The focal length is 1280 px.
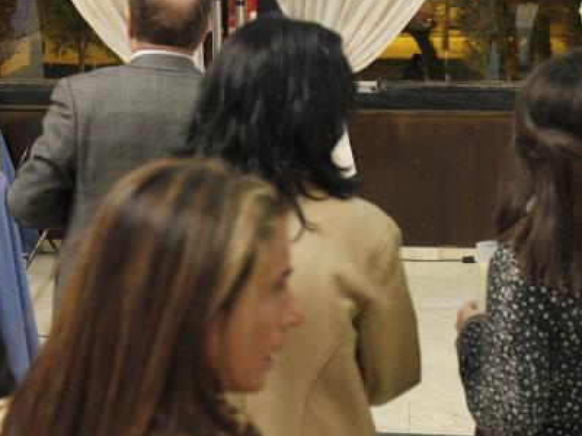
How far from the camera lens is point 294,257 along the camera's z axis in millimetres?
1940

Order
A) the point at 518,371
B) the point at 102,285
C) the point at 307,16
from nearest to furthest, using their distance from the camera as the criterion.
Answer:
the point at 102,285 → the point at 518,371 → the point at 307,16

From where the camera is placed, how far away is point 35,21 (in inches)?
260

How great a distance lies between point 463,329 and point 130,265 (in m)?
1.00

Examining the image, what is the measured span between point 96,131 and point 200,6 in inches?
15.6

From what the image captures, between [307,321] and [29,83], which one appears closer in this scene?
[307,321]

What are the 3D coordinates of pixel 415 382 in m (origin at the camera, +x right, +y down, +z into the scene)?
(0.21, 0.28, 2.18)

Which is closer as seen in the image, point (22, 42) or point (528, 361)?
point (528, 361)

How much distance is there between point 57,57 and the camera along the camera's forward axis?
6.62 m

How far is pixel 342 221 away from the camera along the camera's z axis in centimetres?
197

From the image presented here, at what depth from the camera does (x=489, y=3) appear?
6.41 meters

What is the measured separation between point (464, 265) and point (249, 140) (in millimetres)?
4563

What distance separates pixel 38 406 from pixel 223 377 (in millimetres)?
183

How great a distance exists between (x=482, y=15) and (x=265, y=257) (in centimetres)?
538

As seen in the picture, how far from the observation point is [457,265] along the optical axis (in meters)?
6.46

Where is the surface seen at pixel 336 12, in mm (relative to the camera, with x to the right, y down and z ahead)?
(217, -976, 6070)

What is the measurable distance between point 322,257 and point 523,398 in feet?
1.20

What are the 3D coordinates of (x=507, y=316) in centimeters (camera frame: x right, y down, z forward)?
(33, 15, 194)

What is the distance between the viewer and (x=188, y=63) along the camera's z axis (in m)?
3.19

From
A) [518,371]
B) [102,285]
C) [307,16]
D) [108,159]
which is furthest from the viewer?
[307,16]

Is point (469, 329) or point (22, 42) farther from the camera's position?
point (22, 42)

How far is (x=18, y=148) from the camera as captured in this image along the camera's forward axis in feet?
21.6

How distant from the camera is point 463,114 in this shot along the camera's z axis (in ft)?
21.0
